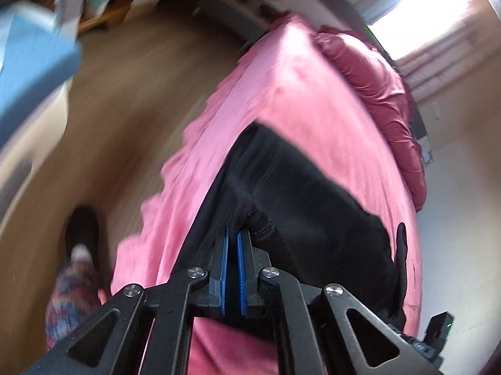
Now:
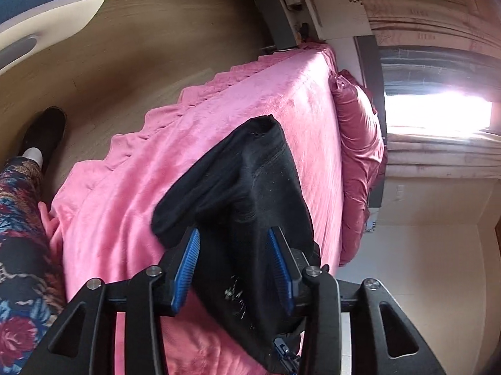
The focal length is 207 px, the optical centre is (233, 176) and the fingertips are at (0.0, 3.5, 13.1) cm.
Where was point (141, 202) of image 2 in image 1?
[165, 268]
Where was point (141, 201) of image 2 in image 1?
[166, 267]
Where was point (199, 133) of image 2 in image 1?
[202, 173]
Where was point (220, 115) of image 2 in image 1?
[216, 144]
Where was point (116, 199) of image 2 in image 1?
[147, 272]
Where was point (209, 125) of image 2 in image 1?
[208, 159]
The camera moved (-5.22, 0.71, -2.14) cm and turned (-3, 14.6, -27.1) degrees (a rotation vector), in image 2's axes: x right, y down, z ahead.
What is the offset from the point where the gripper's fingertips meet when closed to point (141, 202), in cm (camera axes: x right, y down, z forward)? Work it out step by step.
In image 1: (165, 268)
Lens distortion: large, but it has little effect on this depth
With the camera's turn undone = (165, 268) rotated by (3, -14.6, 27.1) degrees = (64, 209)
Shift in x = 64 - 141 = -77 px
Pixels from centre = 64 - 233 = -169 px
Depth = (focal length * move right - pixels from centre * move ahead) / shift = (207 * (-5.22) - (-169) * (-2.14)) / (-77) = (-1080.54 - 361.66) / (-77) = -1442.2 / (-77) = 18.7 cm
Right of the camera: about -9.1 cm
Down from the camera: about 2.5 cm
Offset = (right, down, depth) - fingertips = (-9.1, 2.5, 18.7) - (0.0, 3.5, 13.1) = (-9.1, -1.0, 5.6) cm
Would closing now pinch that exact spot? no
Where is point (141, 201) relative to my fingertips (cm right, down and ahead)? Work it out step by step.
In image 1: (166, 267)
Lens distortion: large, but it has little effect on this depth
With the camera's turn undone = (166, 267) rotated by (3, -14.6, 27.1) degrees = (66, 209)
Shift in x = 66 - 141 = -75 px
Pixels from centre = 66 - 233 = -167 px
Depth = (focal length * move right - pixels from centre * move ahead) / shift = (207 * (-5.22) - (-167) * (-2.14)) / (-75) = (-1080.54 - 357.38) / (-75) = -1437.92 / (-75) = 19.2 cm
Right of the camera: about -9.2 cm
Down from the camera: about 2.5 cm
Offset = (right, down, depth) - fingertips = (-9.2, 2.5, 19.2) - (0.0, 3.5, 13.1) = (-9.2, -1.0, 6.1) cm
Would closing now pinch that exact spot? no
